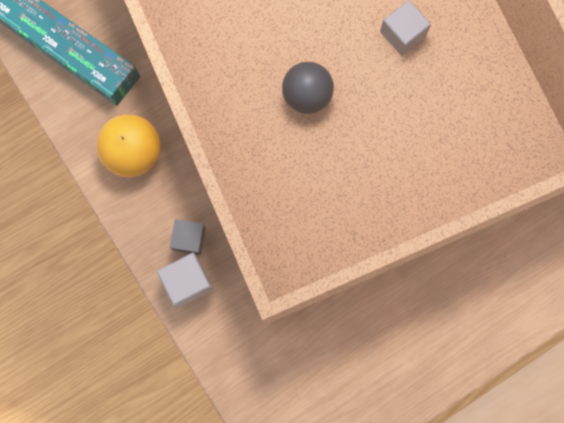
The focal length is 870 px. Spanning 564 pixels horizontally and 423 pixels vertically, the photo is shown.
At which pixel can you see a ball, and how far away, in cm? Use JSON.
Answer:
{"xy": [307, 87], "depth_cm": 91.3}

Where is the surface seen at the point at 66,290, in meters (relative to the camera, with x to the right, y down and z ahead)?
(-0.435, 0.159, 1.759)

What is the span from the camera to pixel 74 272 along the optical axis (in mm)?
1765

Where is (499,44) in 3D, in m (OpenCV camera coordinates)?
(0.247, -0.189, 0.977)

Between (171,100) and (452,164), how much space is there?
1.049 ft

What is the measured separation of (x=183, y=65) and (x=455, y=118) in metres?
0.310

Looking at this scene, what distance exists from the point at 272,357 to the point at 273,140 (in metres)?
0.237

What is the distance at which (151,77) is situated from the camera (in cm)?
97.7

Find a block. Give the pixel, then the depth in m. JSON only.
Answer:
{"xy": [188, 237], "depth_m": 0.915}

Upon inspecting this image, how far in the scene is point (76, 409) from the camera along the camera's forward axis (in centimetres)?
171.9

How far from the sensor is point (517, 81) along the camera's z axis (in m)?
0.970

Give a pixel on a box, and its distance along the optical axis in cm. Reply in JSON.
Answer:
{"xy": [54, 35], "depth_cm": 94.7}

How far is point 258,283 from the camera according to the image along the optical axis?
0.817 m

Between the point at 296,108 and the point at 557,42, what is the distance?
0.911 ft

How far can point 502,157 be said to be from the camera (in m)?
0.955

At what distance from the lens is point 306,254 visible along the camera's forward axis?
93.9 centimetres

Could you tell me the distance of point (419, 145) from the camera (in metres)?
0.958

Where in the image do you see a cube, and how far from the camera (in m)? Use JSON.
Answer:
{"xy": [405, 27], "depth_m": 0.942}
